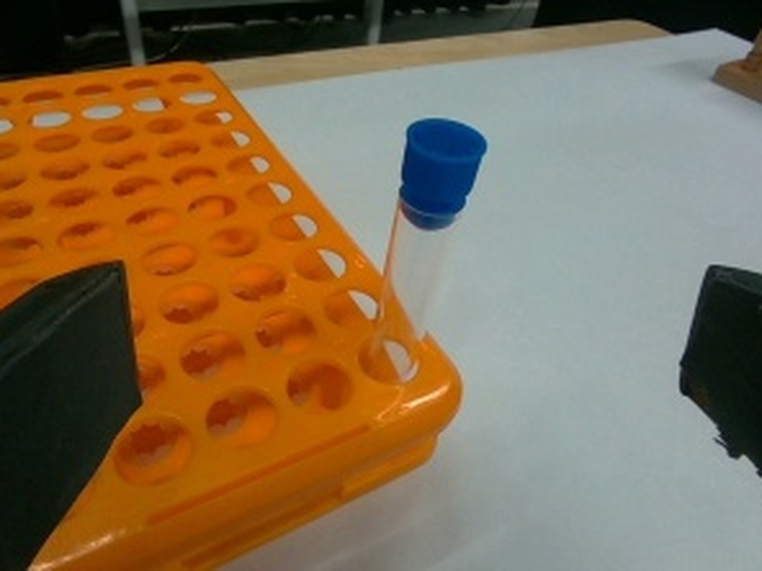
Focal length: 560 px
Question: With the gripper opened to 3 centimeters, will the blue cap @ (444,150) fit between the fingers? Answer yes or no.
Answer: yes

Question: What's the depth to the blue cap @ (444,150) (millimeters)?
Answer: The depth is 115 millimeters.

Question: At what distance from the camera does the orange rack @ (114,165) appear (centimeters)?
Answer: Estimated at 23.5 centimeters.

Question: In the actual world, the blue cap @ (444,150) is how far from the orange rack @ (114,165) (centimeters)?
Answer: They're about 17.0 centimeters apart.

